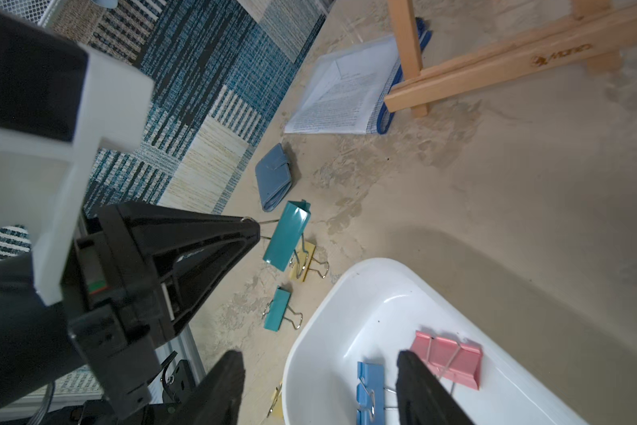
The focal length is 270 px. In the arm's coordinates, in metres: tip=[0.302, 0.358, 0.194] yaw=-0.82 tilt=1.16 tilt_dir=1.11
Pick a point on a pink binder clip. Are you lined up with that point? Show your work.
Pink binder clip: pixel (453, 360)
Where the gripper would land if lowered straight down: (459, 385)
Offset right in the picture ≈ 0.002 m
Offset up in the picture ≈ 0.016 m
Picture right, in the arm's axes = (cos(yaw), sin(yaw)) = (cos(-0.82), sin(-0.82)) = (0.682, -0.731)
Picture up, in the arm's axes = (-sin(yaw), cos(yaw)) = (0.731, 0.682)
Move = offset right * picture right + offset up * picture up = 0.002 * (0.682, -0.731) + 0.016 * (0.731, 0.682) = (0.013, 0.009) m
Goal = tip + move = (0.302, 0.358) + (0.013, 0.009) = (0.315, 0.367) m
Distance to move = sqrt(0.013^2 + 0.009^2) = 0.016 m
Lined up (within 0.02 m)? 0.016 < 0.02, so yes
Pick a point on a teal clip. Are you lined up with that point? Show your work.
Teal clip: pixel (276, 308)
Where the gripper would land if lowered straight down: (459, 385)
Offset right in the picture ≈ -0.208 m
Offset up in the picture ≈ 0.088 m
Picture right, in the arm's axes = (cos(yaw), sin(yaw)) = (cos(-0.82), sin(-0.82)) = (0.682, -0.731)
Picture up, in the arm's axes = (-sin(yaw), cos(yaw)) = (0.731, 0.682)
Move = offset right * picture right + offset up * picture up = -0.208 * (0.682, -0.731) + 0.088 * (0.731, 0.682) = (-0.078, 0.212) m
Goal = tip + move = (0.302, 0.358) + (-0.078, 0.212) = (0.224, 0.570) m
Distance to move = sqrt((-0.078)^2 + 0.212^2) = 0.226 m
Lined up (within 0.02 m)? 0.226 >= 0.02, so no
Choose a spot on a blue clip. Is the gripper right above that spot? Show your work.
Blue clip: pixel (370, 395)
Where the gripper would land if lowered straight down: (459, 385)
Offset right in the picture ≈ -0.076 m
Offset up in the picture ≈ -0.005 m
Picture right, in the arm's axes = (cos(yaw), sin(yaw)) = (cos(-0.82), sin(-0.82)) = (0.682, -0.731)
Picture up, in the arm's axes = (-sin(yaw), cos(yaw)) = (0.731, 0.682)
Move = offset right * picture right + offset up * picture up = -0.076 * (0.682, -0.731) + (-0.005) * (0.731, 0.682) = (-0.055, 0.052) m
Goal = tip + move = (0.302, 0.358) + (-0.055, 0.052) = (0.247, 0.410) m
Distance to move = sqrt((-0.055)^2 + 0.052^2) = 0.076 m
Lined up (within 0.02 m)? 0.076 >= 0.02, so no
